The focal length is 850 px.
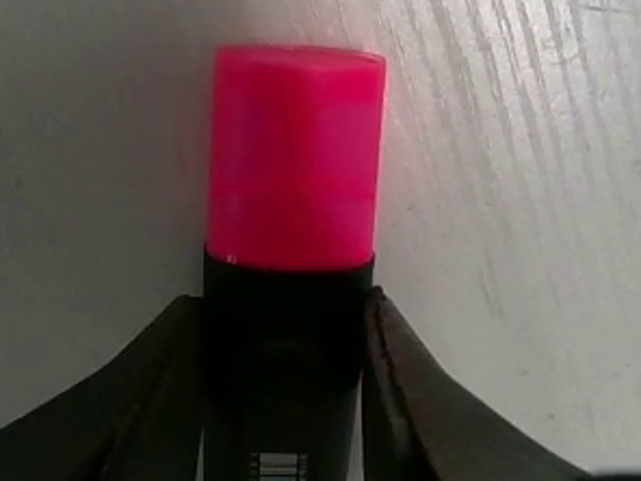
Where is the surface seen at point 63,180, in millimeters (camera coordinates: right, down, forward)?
(-43, -10, 141)

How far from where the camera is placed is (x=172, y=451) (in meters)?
0.099

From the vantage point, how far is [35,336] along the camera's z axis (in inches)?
5.91

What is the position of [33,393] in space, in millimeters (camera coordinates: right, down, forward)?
(-52, 28, 154)

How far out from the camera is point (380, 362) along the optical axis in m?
0.115

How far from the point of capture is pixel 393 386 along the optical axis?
4.09 inches

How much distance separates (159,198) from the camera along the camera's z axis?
0.468ft

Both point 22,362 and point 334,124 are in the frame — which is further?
point 22,362

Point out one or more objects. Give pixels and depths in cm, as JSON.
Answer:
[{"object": "pink-capped highlighter", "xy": [295, 157], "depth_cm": 12.6}]

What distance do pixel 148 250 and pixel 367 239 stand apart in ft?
0.125

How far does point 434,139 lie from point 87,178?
0.191 ft

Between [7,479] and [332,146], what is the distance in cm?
7.0

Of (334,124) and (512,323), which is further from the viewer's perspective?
(512,323)

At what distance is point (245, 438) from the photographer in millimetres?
141

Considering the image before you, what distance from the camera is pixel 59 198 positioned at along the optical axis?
5.57 inches

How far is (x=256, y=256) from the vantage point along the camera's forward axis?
131mm

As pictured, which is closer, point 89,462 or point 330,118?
point 89,462

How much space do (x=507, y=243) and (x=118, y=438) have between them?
8.5cm
